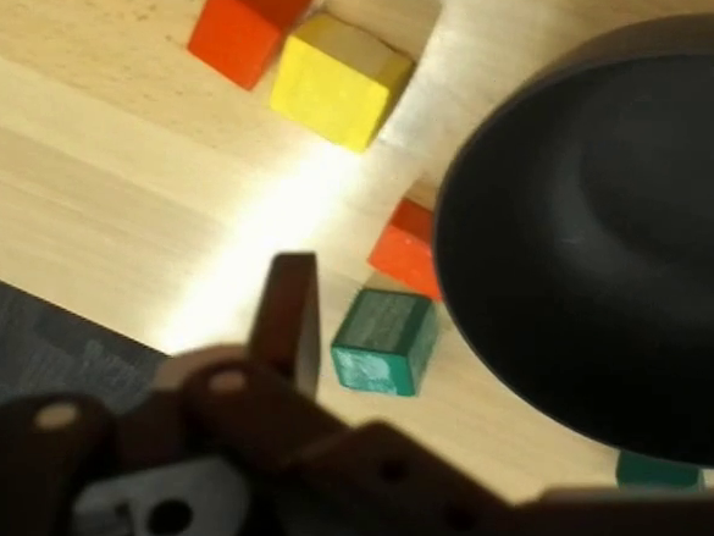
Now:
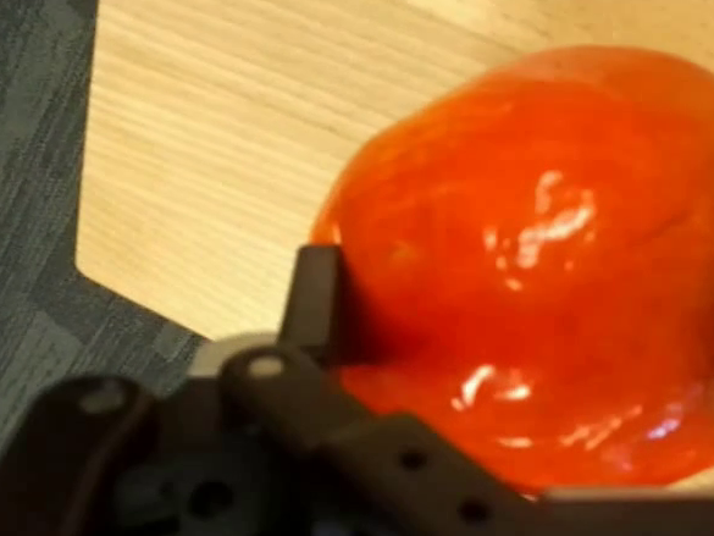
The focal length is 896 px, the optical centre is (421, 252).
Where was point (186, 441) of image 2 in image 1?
on the gripper
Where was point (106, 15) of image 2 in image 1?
out of view
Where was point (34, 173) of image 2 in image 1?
out of view
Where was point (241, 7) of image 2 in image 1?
out of view
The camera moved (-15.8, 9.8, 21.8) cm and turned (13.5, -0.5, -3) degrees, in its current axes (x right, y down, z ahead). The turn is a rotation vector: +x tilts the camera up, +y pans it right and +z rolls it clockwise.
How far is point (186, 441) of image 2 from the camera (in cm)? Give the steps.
In image 1: it moves with the camera, so can't triangulate
Depth ≈ 11.1 cm
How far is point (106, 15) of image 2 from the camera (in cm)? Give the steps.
In image 1: out of view, so can't triangulate
Depth ≈ 23.8 cm
